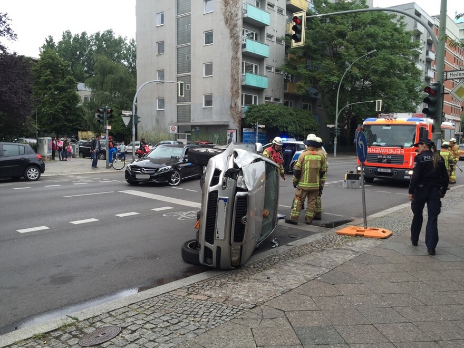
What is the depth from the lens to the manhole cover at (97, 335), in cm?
339.6
